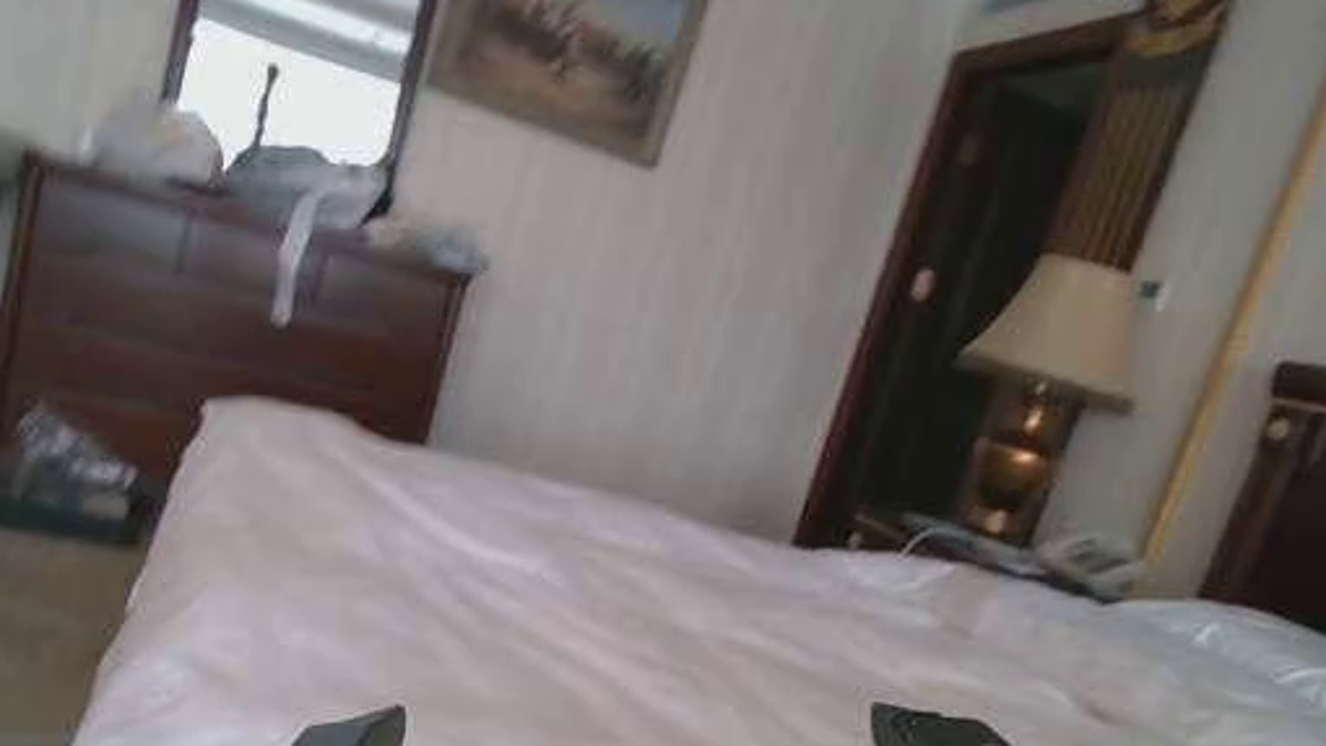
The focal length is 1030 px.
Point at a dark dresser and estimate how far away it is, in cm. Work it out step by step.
Location: (133, 321)
Edges: (1, 318), (436, 396)
Apparent size = sqrt((436 - 1)^2 + (396 - 318)^2) = 442 px
Actual size: about 114.9 cm
Distance = focal length * actual size / apparent size = 1030 * 114.9 / 442 = 267.8 cm
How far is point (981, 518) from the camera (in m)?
2.68
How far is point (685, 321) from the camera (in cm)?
369.3
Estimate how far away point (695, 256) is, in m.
3.64
